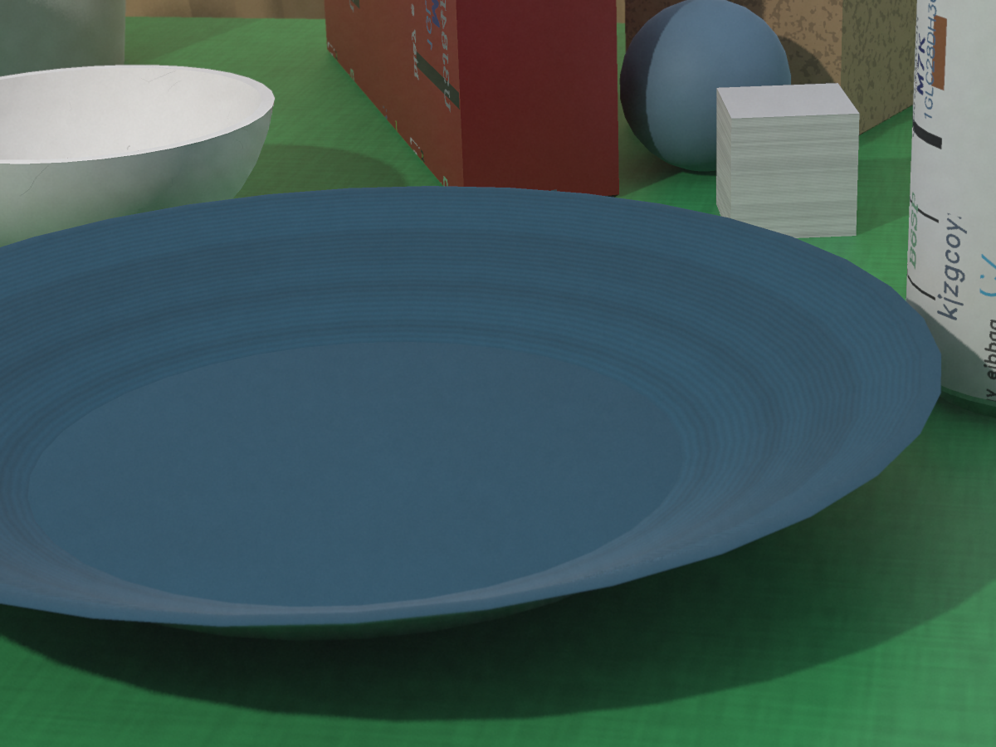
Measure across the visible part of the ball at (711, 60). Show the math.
Real span ≈ 4.2 cm
Edge pixels: (641, 141), (753, 13)
Span in pixels = √((753 − 641)² + (141 − 13)²) = 170 px
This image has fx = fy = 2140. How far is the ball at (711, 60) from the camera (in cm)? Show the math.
Depth = focal length × real span ÷ span in pixels = 2140 × 4.2 ÷ 170 = 52.9 cm
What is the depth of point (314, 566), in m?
0.331
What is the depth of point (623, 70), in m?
0.532
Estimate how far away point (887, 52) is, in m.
0.572
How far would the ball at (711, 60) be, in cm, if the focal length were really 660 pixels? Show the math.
Depth = focal length × real span ÷ span in pixels = 660 × 4.2 ÷ 170 = 16.3 cm
